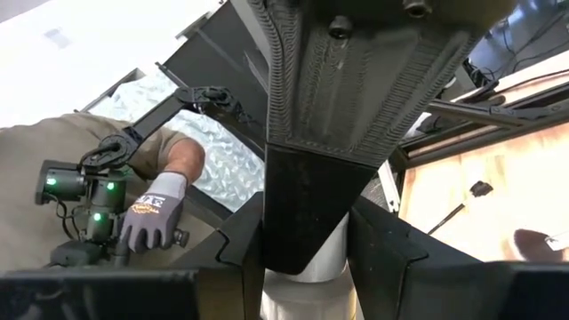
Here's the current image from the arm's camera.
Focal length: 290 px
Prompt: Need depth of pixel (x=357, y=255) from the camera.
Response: 9.4 cm

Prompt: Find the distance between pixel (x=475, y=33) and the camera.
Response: 5.4 cm

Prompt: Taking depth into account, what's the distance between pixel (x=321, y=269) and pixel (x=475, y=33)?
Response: 7.2 cm

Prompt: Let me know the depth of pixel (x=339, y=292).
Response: 9.0 cm

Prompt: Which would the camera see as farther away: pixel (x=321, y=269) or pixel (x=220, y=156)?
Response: pixel (x=220, y=156)

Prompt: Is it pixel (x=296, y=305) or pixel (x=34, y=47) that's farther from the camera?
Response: pixel (x=34, y=47)

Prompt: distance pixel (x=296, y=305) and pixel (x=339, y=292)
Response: 1.4 cm

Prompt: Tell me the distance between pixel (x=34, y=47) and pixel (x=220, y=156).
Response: 190.0 cm

